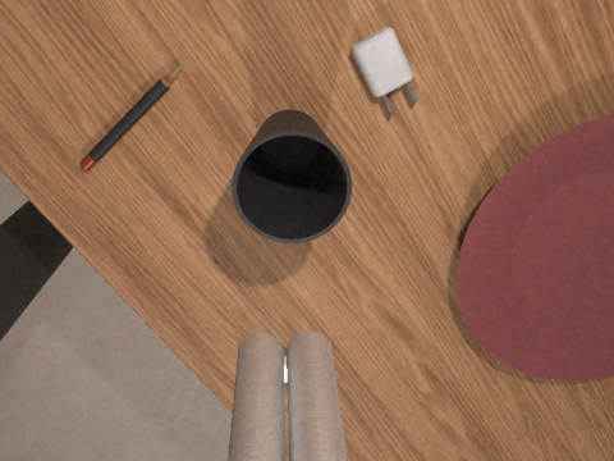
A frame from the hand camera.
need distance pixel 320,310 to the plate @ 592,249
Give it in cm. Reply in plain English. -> The plate @ 592,249 lies at a distance from pixel 320,310 of about 24.4 cm.
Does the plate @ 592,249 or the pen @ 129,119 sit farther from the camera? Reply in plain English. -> Comparing the plate @ 592,249 with the pen @ 129,119, the object at greater depth is the plate.
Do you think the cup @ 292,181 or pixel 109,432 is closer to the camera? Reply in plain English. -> In the comparison between the cup @ 292,181 and pixel 109,432, the closer to the camera is the cup @ 292,181.
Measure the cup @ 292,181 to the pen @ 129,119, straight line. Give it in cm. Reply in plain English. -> The distance from the cup @ 292,181 to the pen @ 129,119 is 13.1 cm.
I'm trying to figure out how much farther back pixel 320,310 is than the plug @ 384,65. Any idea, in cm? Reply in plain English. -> Seen from the camera, pixel 320,310 lies further off than the plug @ 384,65 by about 10.7 cm.
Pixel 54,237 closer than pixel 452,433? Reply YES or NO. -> NO
